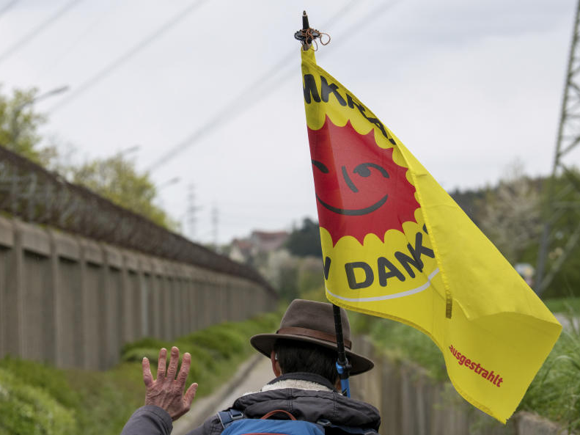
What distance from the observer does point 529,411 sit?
6.32 m

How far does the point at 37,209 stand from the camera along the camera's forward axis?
16.8 metres

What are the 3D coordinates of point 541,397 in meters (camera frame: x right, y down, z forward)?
(1.72, 1.24, 6.18)

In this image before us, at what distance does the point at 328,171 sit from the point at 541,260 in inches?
560

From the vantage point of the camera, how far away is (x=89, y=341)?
20.0 m

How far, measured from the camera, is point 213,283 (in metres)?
48.4

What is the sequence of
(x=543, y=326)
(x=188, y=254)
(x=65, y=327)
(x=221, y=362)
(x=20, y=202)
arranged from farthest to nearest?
(x=188, y=254) > (x=221, y=362) > (x=65, y=327) > (x=20, y=202) > (x=543, y=326)

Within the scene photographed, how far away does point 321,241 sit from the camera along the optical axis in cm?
364

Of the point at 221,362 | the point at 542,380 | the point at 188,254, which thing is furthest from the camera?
the point at 188,254

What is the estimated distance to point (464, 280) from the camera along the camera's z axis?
11.1 feet

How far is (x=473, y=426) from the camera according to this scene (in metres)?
7.10

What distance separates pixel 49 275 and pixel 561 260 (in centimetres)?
972

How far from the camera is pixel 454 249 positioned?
11.4ft

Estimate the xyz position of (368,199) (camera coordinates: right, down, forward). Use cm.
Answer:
(33, -7, 379)

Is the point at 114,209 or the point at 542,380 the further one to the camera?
the point at 114,209

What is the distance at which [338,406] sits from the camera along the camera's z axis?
314 cm

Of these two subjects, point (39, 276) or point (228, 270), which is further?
point (228, 270)

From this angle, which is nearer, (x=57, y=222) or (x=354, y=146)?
(x=354, y=146)

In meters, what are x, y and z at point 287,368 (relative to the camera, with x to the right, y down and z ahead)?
(-0.01, 0.60, 3.53)

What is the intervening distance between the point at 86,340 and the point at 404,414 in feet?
31.7

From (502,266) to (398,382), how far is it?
9914 millimetres

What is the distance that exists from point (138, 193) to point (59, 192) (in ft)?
133

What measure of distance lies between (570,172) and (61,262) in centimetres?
1016
